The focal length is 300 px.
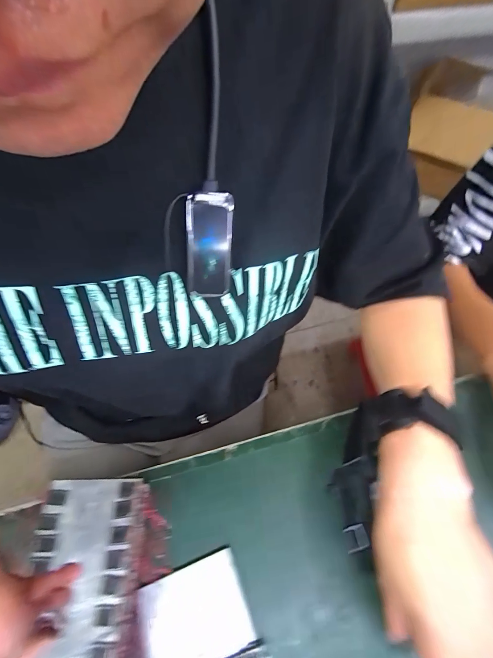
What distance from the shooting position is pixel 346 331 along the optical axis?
3.794 ft

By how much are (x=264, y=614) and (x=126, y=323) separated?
0.857 feet

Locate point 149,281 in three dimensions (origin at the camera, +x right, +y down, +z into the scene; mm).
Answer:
(-65, -32, 203)

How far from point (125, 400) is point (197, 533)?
0.140 metres

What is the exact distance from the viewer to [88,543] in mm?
247

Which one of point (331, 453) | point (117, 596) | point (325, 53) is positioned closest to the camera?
point (325, 53)

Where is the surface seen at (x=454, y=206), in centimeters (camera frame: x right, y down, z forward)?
(32.9, -19.3, 47.4)

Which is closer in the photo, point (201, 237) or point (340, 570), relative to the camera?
point (201, 237)

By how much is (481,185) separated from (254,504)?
1.737ft

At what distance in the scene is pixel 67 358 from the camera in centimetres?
21.3

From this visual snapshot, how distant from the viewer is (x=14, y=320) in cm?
18.7

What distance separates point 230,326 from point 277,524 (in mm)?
197

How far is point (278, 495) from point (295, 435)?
59mm

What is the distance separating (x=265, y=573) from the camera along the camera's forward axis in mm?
264

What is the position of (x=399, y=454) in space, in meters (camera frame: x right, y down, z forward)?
(0.110, 0.090, 0.216)

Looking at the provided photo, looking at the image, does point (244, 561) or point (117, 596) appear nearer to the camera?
point (117, 596)

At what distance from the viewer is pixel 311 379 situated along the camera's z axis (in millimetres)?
1115

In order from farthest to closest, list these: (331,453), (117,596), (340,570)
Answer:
1. (331,453)
2. (340,570)
3. (117,596)

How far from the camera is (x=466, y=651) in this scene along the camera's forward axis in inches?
6.64

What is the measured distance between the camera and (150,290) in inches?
8.15

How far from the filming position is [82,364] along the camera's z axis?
220mm

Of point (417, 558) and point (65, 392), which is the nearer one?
point (417, 558)

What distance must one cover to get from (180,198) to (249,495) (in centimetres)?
27.3
